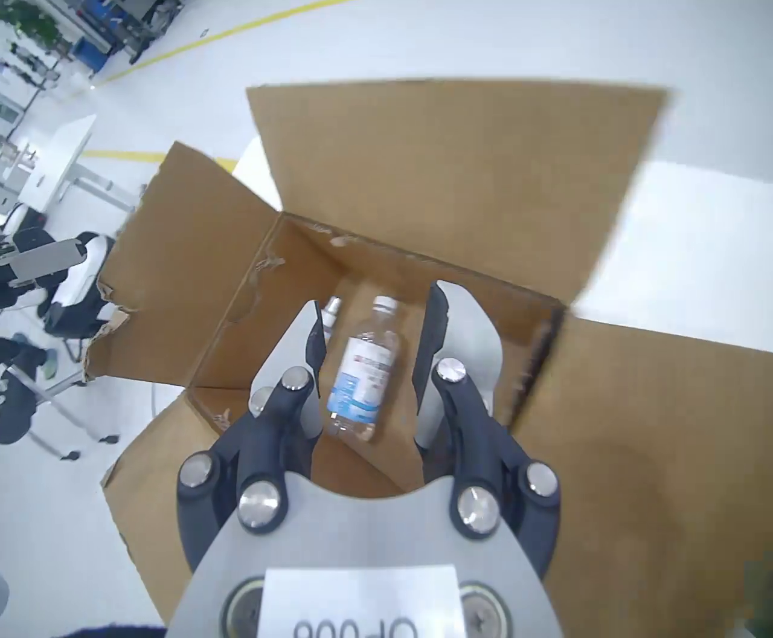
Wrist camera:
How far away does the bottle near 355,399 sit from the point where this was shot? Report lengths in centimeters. 34.1
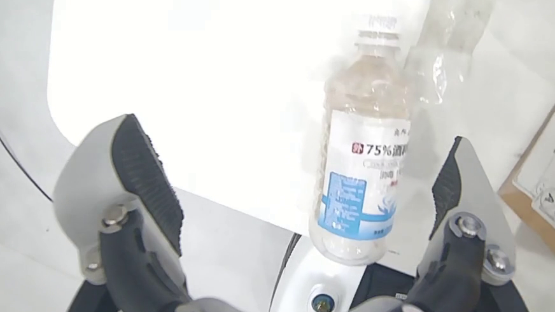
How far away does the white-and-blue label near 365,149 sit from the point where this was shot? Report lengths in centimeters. 19.9
